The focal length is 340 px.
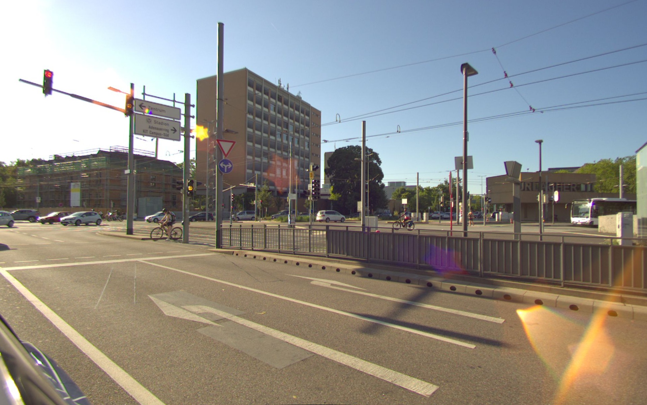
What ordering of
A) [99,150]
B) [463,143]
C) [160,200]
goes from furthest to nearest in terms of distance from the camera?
[99,150], [160,200], [463,143]

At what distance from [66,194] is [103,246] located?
7961cm

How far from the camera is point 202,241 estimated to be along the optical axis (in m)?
18.0

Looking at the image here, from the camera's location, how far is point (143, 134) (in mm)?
14479

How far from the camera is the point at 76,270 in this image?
7.97 metres

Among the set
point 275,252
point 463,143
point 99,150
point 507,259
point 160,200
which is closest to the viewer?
point 507,259

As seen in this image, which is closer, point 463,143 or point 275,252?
point 463,143

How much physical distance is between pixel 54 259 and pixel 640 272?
13733mm

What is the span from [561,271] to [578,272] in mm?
250

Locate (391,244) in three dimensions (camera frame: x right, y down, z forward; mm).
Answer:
(1849, 1057, 8527)

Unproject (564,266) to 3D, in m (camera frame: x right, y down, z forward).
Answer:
(4.54, 1.16, 6.21)

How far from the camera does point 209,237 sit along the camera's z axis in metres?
20.6

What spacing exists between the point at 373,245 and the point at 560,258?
4.07 metres

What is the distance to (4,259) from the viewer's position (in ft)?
31.4

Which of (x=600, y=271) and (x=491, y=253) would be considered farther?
(x=491, y=253)

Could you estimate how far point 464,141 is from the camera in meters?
7.54

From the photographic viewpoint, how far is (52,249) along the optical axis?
12.2 m

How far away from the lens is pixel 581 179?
175ft

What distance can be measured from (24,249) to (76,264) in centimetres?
488

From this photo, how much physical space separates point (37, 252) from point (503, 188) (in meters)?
60.7

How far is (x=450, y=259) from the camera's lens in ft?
24.9

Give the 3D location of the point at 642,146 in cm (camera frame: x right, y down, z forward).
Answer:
(1396, -229, 1450)

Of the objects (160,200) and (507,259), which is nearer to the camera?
(507,259)
